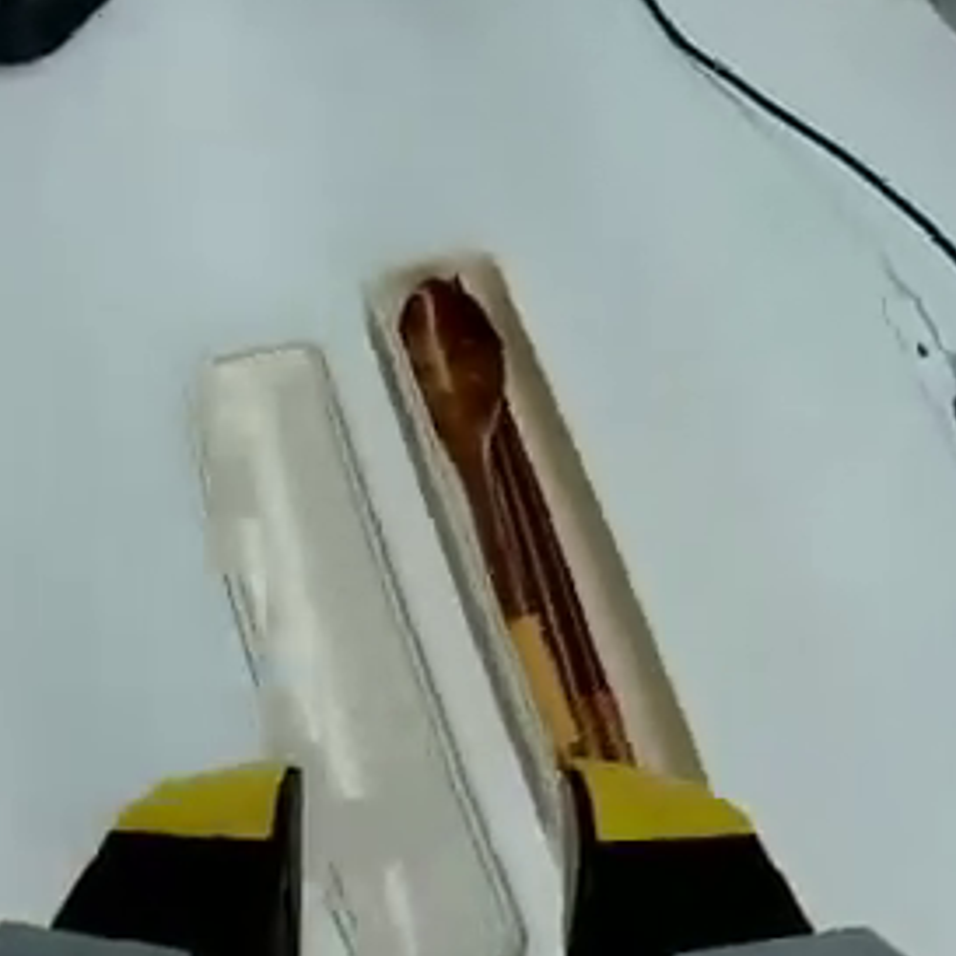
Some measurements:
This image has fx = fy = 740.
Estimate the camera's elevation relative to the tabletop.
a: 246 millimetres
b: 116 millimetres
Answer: a
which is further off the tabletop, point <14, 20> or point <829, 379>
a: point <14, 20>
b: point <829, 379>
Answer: a
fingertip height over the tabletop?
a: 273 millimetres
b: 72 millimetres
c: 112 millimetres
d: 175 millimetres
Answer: c
